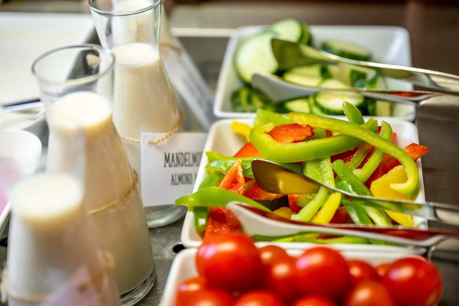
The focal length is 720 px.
<question>How far away does the white label card seen at (170, 166) sit from the point where this was shot? Measure in mm.</question>
<answer>Approximately 529 millimeters.</answer>
<question>What depth does the camera see the white rectangular dish seen at (235, 142) at? Measure in mm.</question>
<answer>The camera is 577 millimeters from the white rectangular dish seen at (235, 142).</answer>
<question>quick q: the red bell pepper piece seen at (291, 133) under 300 millimeters from the cam? (Y/N)</question>
<answer>N.</answer>
<question>What's the z-distance of the red tomato seen at (230, 262) from the camera? Measure in mm.</question>
<answer>Maybe 405 millimeters.</answer>
<question>how far away is the creamy white liquid seen at (103, 181) from the camera in this shot
Measure in mm.</question>
<answer>About 434 millimeters.</answer>
<question>Of point (12, 36) and the sliced cucumber seen at (255, 56), which has the smaller depth?</question>
<answer>Closer: the sliced cucumber seen at (255, 56)</answer>
<question>What is the distance between the camera and point (268, 226)? Measure in mm.</question>
<answer>Roughly 462 millimeters from the viewpoint.</answer>
<question>distance camera point (431, 47)
Measure in mm.</question>
<answer>It's 763 millimeters away.</answer>
